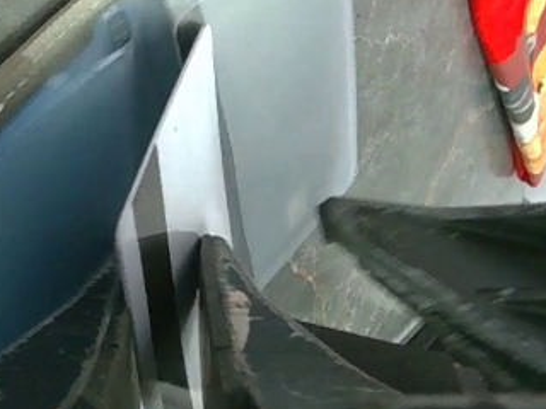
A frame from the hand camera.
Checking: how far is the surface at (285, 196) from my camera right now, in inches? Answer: About 8.0 in.
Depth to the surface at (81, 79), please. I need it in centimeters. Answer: About 12.3 cm.
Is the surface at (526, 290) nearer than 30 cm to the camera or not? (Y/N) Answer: Y.
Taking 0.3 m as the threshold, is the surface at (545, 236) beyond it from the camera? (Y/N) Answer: N.
